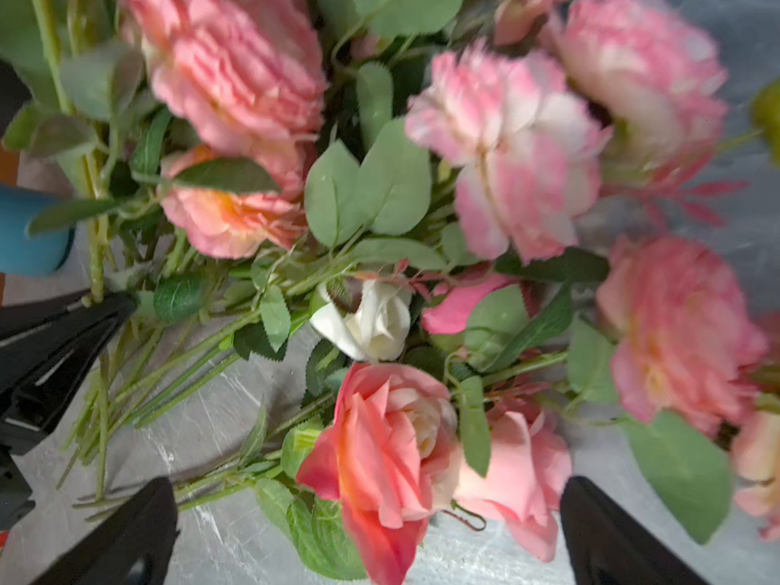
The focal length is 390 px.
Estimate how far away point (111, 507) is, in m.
0.386
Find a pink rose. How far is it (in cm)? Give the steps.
Location: (386, 459)
Edge pixels: (319, 437), (448, 503)
Span in pixels = √((448 − 319)² + (503 − 437)²) = 145 px
Actual span ≈ 6.5 cm
Distance = focal length × actual span / span in pixels = 390 × 6.5 / 145 = 17.5 cm
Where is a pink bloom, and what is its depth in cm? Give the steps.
Location: (499, 117)
Edge pixels: (462, 54), (567, 246)
Span in pixels = √((567 − 462)² + (246 − 54)²) = 219 px
Actual span ≈ 6.4 cm
Distance = focal length × actual span / span in pixels = 390 × 6.4 / 219 = 11.4 cm
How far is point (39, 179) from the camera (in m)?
0.544
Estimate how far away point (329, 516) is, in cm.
20.9
